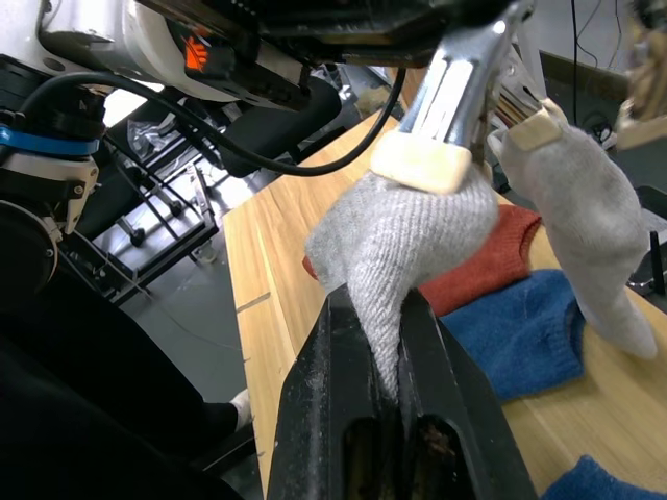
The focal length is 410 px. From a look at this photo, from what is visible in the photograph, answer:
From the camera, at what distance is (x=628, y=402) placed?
0.237 meters

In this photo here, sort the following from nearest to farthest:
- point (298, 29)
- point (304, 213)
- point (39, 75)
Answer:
point (298, 29), point (39, 75), point (304, 213)

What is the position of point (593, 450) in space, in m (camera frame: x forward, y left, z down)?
(0.230, -0.148, 0.117)

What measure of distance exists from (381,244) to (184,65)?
5.11 inches

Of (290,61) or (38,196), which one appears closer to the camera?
(290,61)

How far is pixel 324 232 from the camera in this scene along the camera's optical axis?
119 mm

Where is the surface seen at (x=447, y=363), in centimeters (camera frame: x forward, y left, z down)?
(6.5, -1.8, 1.8)

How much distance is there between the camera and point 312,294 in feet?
1.405

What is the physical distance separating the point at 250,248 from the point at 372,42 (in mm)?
457

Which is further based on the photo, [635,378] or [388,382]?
[635,378]

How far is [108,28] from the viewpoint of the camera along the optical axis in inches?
7.02

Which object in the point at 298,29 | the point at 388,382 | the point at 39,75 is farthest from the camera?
the point at 39,75

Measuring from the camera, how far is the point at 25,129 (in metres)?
0.211

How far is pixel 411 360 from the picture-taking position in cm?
6.4

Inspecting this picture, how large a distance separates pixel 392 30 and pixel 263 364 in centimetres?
35.4

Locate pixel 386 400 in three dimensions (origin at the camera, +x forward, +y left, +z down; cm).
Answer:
(6.6, -0.8, 2.5)

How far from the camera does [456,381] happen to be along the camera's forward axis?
63mm

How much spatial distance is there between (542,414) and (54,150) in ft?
1.080

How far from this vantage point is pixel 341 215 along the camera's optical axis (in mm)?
107

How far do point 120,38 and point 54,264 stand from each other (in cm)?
14.0

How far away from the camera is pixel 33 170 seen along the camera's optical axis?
22.0cm

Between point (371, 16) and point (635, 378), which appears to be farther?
point (635, 378)
